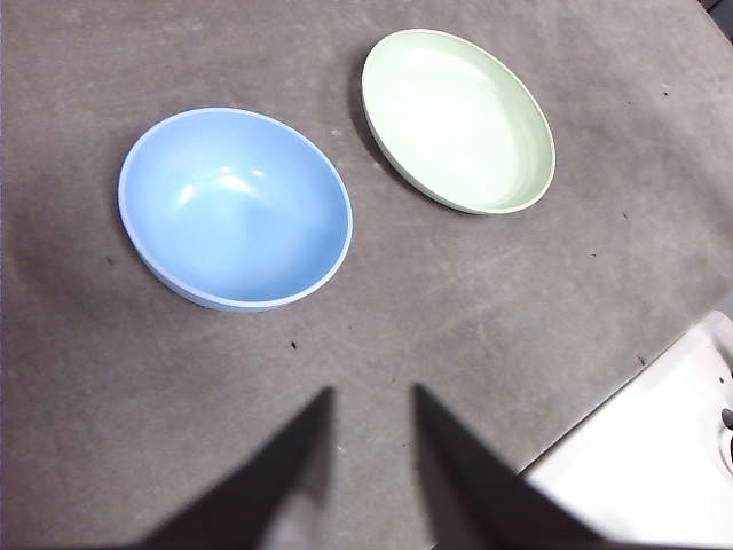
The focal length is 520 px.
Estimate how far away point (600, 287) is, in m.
0.487
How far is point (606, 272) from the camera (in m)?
0.499
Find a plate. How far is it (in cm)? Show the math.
Pixel: (457, 120)
Edge pixels: (377, 44), (535, 202)
Size in pixels = sqrt((535 - 377)^2 + (202 - 44)^2) = 223 px
Actual size ≈ 19.8 cm
Distance from the camera = focal length * actual size / size in pixels = 520 * 19.8 / 223 = 46.2 cm
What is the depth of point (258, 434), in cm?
31.2
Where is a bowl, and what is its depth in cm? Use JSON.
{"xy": [235, 209], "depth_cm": 35.4}
